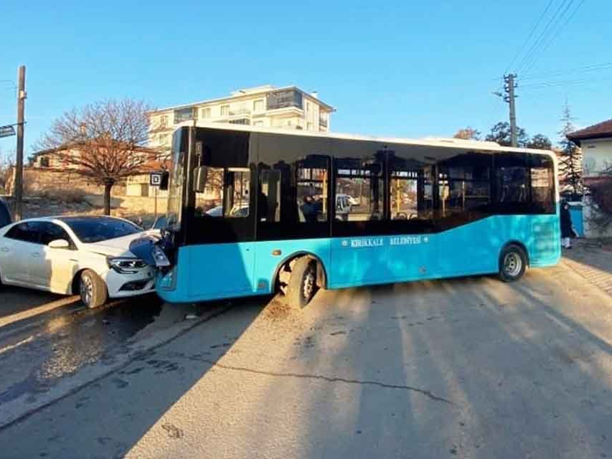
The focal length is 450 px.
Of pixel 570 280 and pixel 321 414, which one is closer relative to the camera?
pixel 321 414

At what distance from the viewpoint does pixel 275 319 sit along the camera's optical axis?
7.21 meters

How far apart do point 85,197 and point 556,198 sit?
95.3 ft

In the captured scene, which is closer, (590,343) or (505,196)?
(590,343)

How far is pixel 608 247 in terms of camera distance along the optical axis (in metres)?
16.2

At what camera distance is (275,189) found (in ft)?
24.4

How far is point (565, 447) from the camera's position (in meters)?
3.27

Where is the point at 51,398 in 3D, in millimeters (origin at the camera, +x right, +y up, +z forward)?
(-2456, -1633, 4477)

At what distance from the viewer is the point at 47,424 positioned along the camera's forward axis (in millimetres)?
3895

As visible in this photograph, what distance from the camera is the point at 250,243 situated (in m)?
7.30

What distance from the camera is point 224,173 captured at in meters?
7.07

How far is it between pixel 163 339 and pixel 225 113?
74.5m

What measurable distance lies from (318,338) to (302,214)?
2.32 m

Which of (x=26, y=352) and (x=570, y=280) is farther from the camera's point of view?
(x=570, y=280)

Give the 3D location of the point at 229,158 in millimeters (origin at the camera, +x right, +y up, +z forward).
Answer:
(-1196, 1119, 7129)

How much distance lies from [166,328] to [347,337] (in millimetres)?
2772

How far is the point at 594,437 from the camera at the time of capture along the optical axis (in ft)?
11.2

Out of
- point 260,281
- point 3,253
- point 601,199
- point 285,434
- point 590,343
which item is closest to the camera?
point 285,434

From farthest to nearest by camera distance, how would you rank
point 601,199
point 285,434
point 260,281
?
1. point 601,199
2. point 260,281
3. point 285,434

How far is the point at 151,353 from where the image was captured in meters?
5.77

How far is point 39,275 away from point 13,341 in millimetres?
2618

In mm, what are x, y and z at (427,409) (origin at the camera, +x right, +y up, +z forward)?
(1077, -1593, 3955)

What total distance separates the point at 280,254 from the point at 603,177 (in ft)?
68.2
